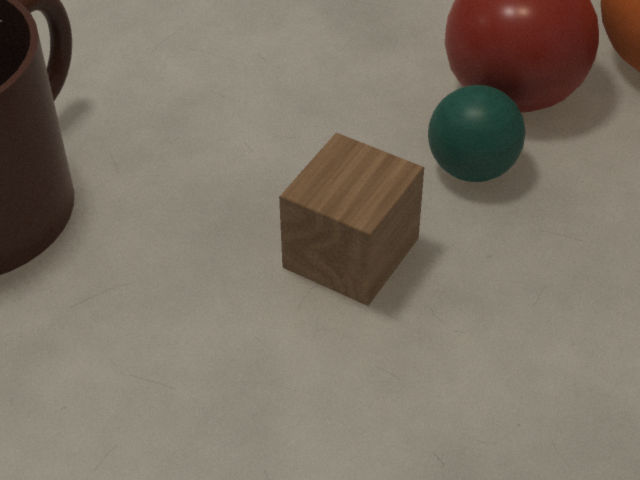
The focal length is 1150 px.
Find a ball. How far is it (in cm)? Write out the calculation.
Location: (476, 133)
Opposite edges: (428, 133), (525, 133)
Size in pixels = 525 - 428 = 97 px
Real size ≈ 4.2 cm
Distance from the camera = focal length * real size / size in pixels = 1150 * 4.2 / 97 = 49.8 cm
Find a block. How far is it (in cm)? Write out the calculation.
Location: (351, 217)
Opposite edges: (319, 283), (379, 149)
Size in pixels = sqrt((379 - 319)^2 + (283 - 149)^2) = 147 px
Real size ≈ 6.0 cm
Distance from the camera = focal length * real size / size in pixels = 1150 * 6.0 / 147 = 46.9 cm
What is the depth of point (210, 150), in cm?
53.7
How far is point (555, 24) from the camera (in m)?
0.51
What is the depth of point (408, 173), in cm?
46.4
